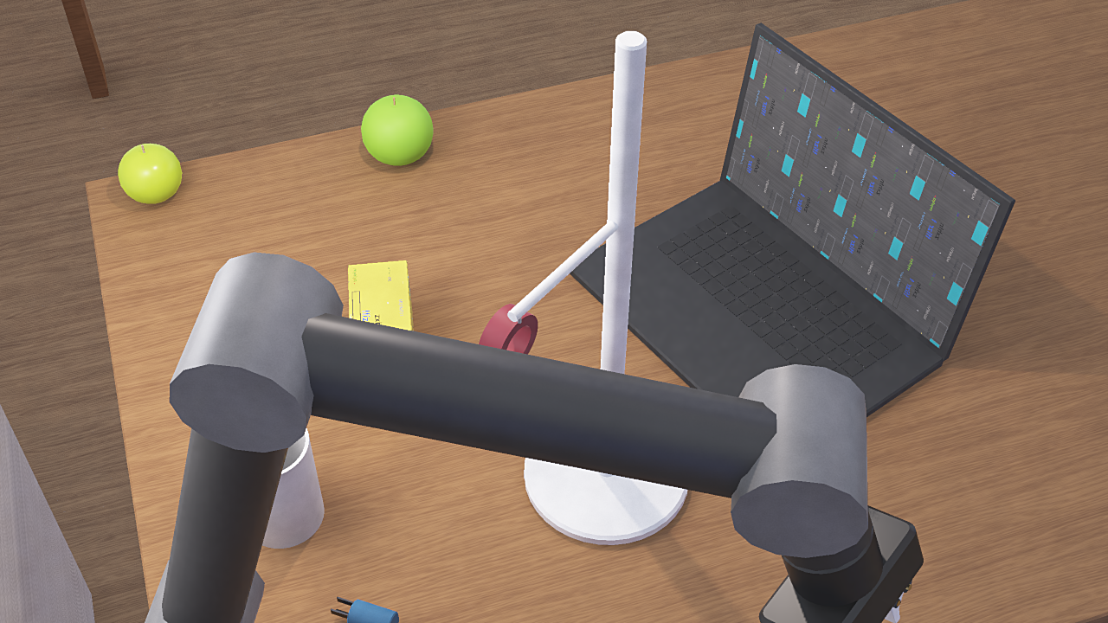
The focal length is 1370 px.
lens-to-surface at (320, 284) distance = 81 centimeters
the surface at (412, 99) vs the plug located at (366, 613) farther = The surface at (412, 99)
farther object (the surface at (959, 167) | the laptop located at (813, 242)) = The laptop located at (813, 242)
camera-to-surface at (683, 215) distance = 155 centimeters
